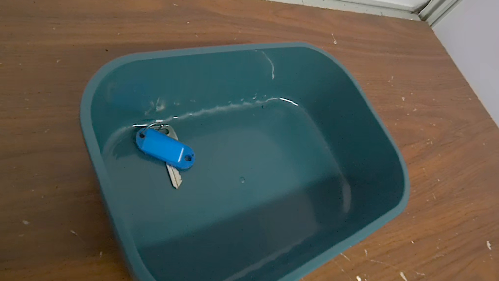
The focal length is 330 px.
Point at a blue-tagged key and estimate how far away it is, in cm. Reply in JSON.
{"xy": [156, 145], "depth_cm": 26.2}
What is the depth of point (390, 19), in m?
0.603
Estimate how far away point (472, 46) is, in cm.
62.5
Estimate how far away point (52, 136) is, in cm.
24.2
